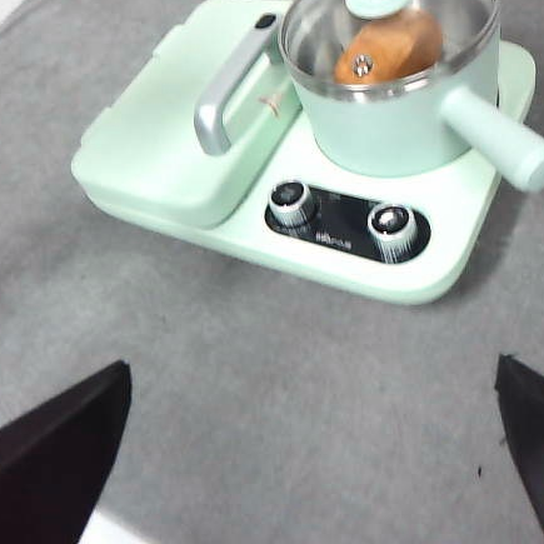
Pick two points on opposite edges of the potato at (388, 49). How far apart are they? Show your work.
Actual size ≈ 8.2 cm
Endpoints: (332, 70), (440, 30)
Apparent size = √((440 − 332)² + (70 − 30)²) = 115 px
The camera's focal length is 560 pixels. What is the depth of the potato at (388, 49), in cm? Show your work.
Depth = focal length × actual size ÷ apparent size = 560 × 8.2 ÷ 115 = 39.9 cm
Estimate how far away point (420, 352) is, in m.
0.41
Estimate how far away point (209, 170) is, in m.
0.45
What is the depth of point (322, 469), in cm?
38.1
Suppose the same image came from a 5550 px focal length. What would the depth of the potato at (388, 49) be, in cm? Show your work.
Depth = focal length × actual size ÷ apparent size = 5550 × 8.2 ÷ 115 = 395.7 cm
